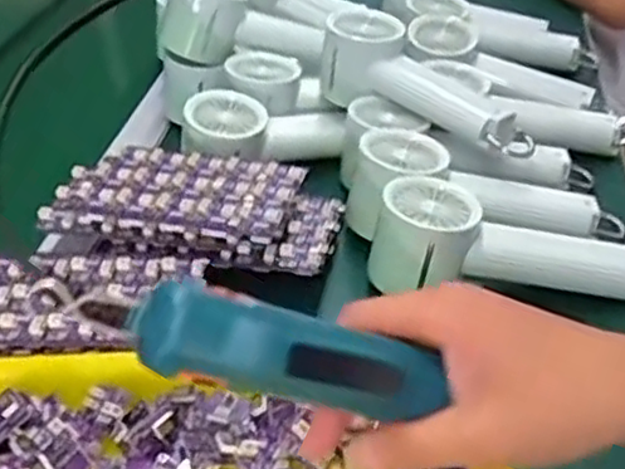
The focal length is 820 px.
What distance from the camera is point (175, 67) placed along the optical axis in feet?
2.29

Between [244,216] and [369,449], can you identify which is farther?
[244,216]

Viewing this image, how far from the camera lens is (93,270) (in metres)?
0.52

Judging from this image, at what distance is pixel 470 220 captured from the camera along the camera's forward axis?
50.7 centimetres

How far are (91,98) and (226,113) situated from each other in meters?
0.91

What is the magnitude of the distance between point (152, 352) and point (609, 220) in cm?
39.6

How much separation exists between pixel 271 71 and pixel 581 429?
433mm

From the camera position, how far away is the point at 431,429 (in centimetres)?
32.9

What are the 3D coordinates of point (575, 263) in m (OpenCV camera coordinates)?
(0.170, 0.019, 0.523)

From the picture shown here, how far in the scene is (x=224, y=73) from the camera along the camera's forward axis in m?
0.66

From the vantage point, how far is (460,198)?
0.52m

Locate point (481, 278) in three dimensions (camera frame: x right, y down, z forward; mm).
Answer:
(108, 28, 520)

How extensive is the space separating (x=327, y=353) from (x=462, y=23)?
0.52 meters

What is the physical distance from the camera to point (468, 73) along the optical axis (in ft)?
2.16

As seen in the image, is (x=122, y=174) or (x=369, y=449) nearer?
(x=369, y=449)

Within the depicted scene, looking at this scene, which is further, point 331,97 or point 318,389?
point 331,97

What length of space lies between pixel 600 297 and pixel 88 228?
338 mm

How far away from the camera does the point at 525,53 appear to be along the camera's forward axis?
790mm

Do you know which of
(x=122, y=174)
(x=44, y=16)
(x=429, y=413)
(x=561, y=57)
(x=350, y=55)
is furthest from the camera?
(x=44, y=16)

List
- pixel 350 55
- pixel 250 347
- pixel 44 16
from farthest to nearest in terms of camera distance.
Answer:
pixel 44 16, pixel 350 55, pixel 250 347

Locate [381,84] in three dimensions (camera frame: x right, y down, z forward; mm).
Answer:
(53, -114, 620)

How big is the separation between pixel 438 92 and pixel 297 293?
18.0 cm

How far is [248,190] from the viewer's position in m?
0.54
